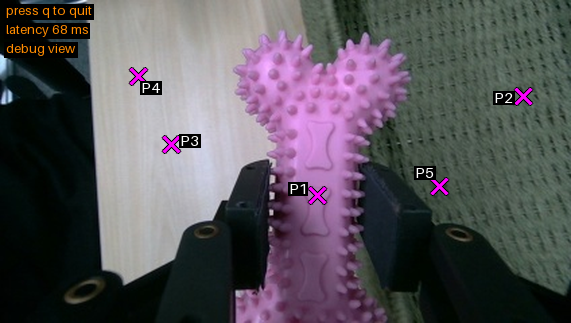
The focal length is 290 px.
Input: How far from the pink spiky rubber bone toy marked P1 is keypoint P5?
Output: 0.224 metres
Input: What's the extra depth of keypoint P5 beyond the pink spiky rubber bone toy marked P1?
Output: 0.182 metres
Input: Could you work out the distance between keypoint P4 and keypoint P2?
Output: 0.387 metres
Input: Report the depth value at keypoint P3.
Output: 0.301 metres
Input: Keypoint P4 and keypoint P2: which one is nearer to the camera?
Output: Keypoint P2
